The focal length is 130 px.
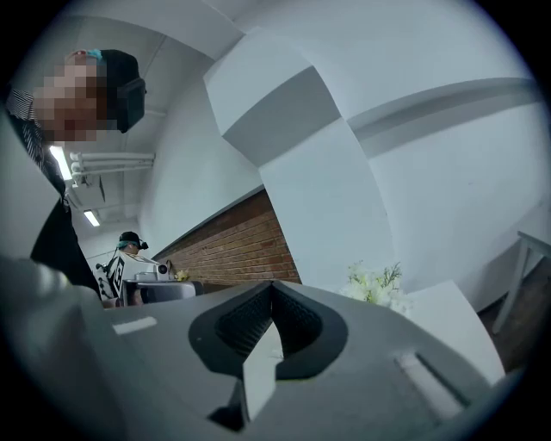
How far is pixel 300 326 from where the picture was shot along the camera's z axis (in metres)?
0.07

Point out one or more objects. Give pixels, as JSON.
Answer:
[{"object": "white flowers", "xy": [374, 288]}]

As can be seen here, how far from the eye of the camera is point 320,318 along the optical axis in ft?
0.19

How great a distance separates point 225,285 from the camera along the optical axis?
1137 millimetres

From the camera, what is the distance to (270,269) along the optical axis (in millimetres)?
798

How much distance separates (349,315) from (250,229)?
774 millimetres

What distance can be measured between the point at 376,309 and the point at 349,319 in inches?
0.76

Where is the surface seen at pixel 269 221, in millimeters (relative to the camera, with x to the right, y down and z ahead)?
(-23, 11, 713)

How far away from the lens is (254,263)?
86.5cm

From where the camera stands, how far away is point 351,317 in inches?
2.05

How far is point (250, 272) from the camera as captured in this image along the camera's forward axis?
0.91 m

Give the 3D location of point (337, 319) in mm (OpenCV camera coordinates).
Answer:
(32, 51, 53)

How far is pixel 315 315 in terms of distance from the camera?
61 mm
